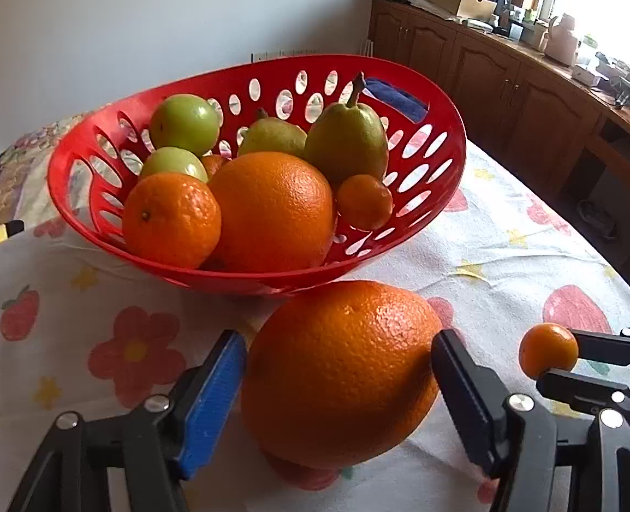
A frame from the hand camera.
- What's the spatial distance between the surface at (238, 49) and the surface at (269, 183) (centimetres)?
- 194.4 cm
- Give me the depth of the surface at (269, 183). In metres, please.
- 0.164 m
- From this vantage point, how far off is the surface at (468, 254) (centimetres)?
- 24.2 cm
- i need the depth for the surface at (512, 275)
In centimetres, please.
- 22.9 cm
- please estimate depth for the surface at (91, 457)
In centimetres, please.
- 6.0 cm
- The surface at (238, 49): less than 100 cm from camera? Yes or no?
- no
